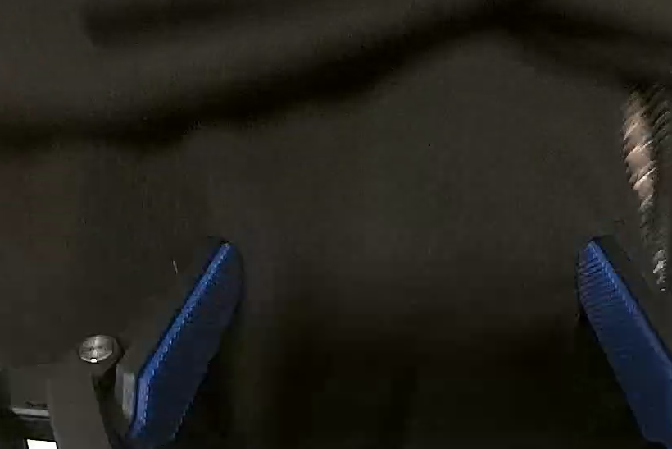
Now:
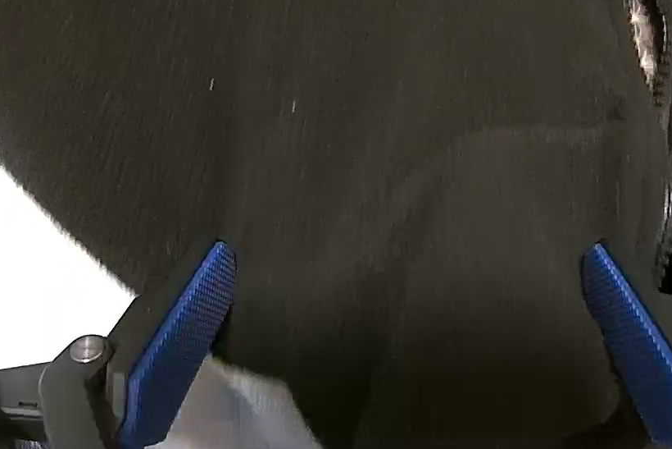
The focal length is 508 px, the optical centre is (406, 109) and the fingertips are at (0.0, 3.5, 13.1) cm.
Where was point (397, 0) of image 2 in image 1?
[360, 170]
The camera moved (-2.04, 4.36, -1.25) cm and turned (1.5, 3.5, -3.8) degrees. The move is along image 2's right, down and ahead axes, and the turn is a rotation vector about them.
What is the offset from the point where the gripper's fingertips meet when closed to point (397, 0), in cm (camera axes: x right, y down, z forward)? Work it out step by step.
In image 1: (360, 170)
Lens distortion: small
With the camera's turn undone = (360, 170) rotated by (-1.5, -3.5, 3.8) degrees = (324, 180)
Shift in y = 180 − 0 = 180 px
Pixels from centre = 180 − 109 = 71 px
Depth = (focal length × move down − pixels from centre × move ahead) / shift = (508 × 4.36 − 71 × (-1.25)) / 180 = (2214.88 − (-88.75)) / 180 = 2303.63 / 180 = 12.8 cm
Right of the camera = (x − centre x) × depth / focal length = (397 − 406) × 12.8 / 508 = -0.2 cm
Down from the camera = (y − centre y) × depth / focal length = (0 − 109) × 12.8 / 508 = -2.7 cm
Offset = (right, down, depth) − fingertips = (-0.2, -2.7, 12.8) − (0.0, 3.5, 13.1) = (-0.2, -6.2, -0.3) cm
If I closed now, would that point be between the fingertips? no
